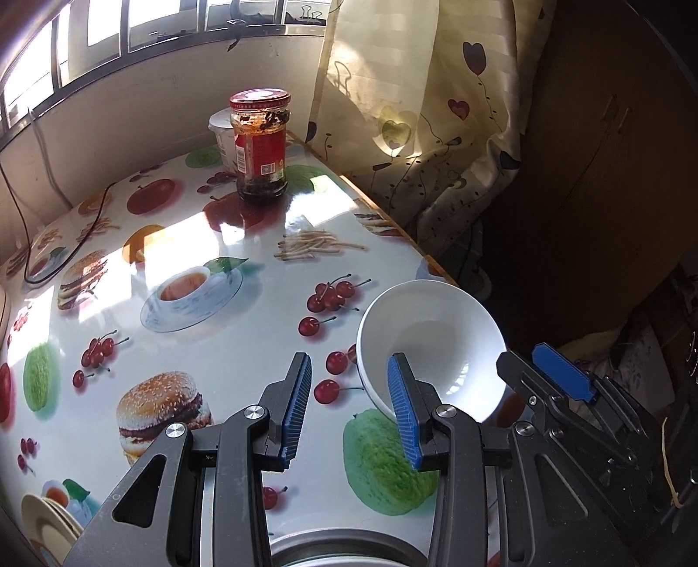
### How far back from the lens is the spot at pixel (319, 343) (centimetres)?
Approximately 22 cm.

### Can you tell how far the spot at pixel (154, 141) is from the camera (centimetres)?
Approximately 33 cm.

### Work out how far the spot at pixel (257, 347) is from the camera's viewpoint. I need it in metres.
Approximately 0.21 m.

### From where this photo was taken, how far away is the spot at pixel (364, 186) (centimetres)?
Approximately 47 cm.

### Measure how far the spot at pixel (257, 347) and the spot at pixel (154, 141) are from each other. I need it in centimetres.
Approximately 43 cm.

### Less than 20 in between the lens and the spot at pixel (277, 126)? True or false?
True.

